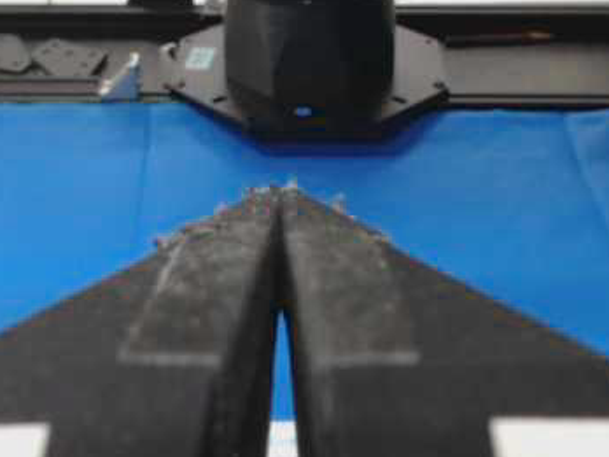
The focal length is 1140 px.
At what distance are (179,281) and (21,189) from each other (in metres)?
0.655

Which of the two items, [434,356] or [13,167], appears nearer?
[434,356]

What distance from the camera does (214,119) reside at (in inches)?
32.63

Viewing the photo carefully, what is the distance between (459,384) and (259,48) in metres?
0.739

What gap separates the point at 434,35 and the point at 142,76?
255 mm

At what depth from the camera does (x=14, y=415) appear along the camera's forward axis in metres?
0.081

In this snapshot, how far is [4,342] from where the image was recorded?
0.095m

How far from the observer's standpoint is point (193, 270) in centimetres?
11.7

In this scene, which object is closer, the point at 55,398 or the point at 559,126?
the point at 55,398

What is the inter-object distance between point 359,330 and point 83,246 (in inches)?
23.89

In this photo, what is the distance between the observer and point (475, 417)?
0.265 feet

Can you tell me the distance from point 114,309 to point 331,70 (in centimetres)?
71.3

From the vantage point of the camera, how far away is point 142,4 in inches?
41.47

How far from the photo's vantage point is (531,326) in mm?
98

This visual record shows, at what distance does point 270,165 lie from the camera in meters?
0.775

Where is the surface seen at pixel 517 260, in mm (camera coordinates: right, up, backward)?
(127, -19, -681)

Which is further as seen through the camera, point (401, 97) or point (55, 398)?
point (401, 97)

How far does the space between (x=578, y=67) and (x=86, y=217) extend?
43.5 cm

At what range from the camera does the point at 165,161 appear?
2.546 ft

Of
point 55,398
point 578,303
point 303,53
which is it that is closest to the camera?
point 55,398

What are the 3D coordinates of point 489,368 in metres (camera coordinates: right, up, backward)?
(0.014, -0.011, -0.088)

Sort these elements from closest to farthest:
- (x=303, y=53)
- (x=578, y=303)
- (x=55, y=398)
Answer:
1. (x=55, y=398)
2. (x=578, y=303)
3. (x=303, y=53)

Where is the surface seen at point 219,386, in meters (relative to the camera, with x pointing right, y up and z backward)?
(-0.007, -0.013, -0.095)
